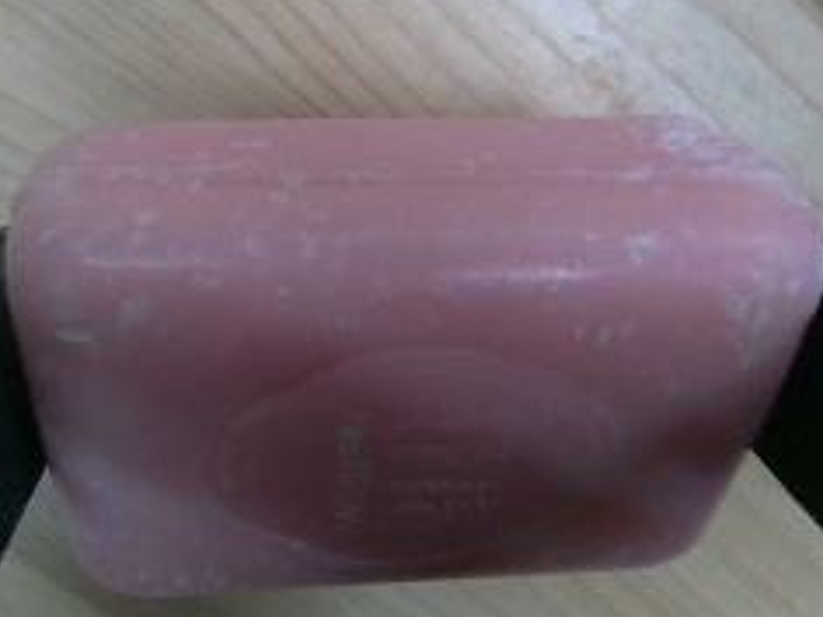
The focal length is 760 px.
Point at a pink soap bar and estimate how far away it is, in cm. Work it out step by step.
Location: (406, 339)
Edges: (30, 365), (800, 332)
Span in the image = √((800 - 30)² + (365 - 332)²) = 771 px
Real span ≈ 6.8 cm
Distance = focal length · real span / span in the image = 760 · 6.8 / 771 = 6.7 cm
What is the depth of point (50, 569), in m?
0.128
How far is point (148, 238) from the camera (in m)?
0.061
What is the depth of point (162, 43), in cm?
10.9
